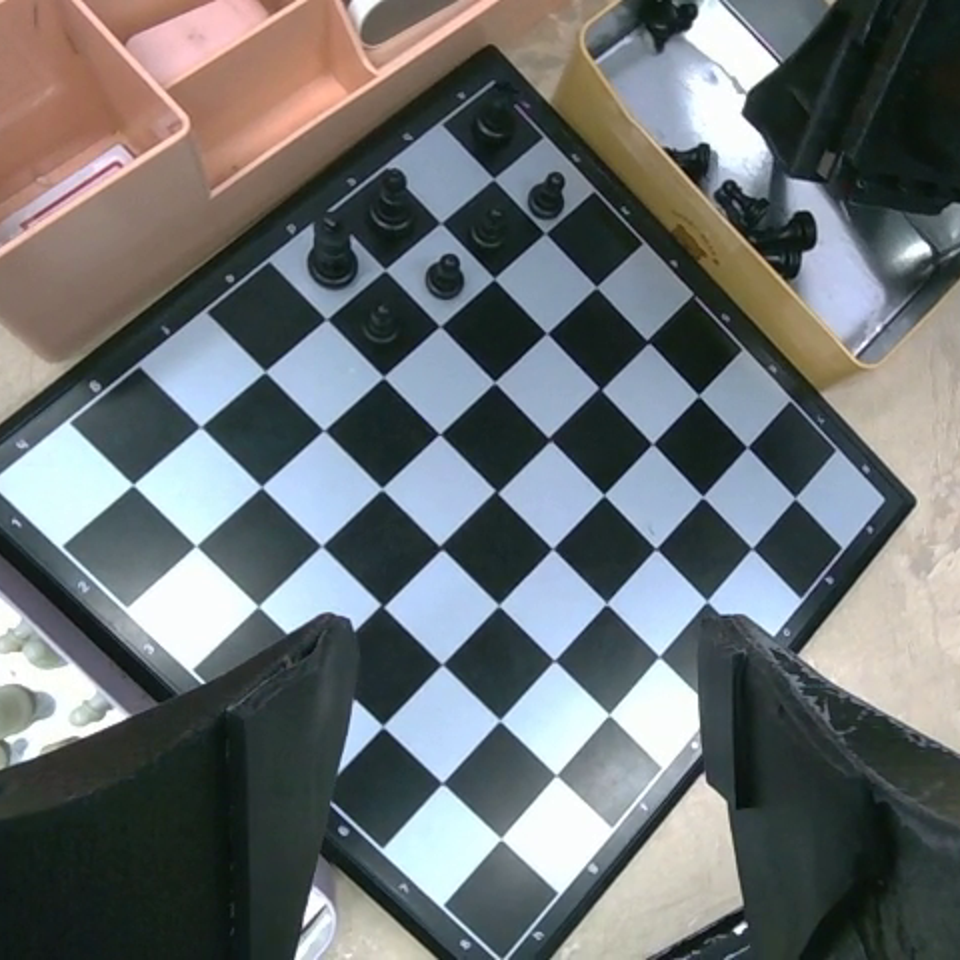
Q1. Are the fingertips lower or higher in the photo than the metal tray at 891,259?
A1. lower

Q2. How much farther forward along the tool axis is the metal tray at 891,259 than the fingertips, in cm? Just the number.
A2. 29.2

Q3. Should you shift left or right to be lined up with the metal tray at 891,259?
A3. right

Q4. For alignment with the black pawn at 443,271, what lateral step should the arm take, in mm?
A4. left: 46

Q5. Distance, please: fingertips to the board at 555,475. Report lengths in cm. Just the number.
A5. 20.8

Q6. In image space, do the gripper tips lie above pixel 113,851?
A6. yes

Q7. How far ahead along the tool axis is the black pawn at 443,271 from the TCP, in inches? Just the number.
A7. 8.1

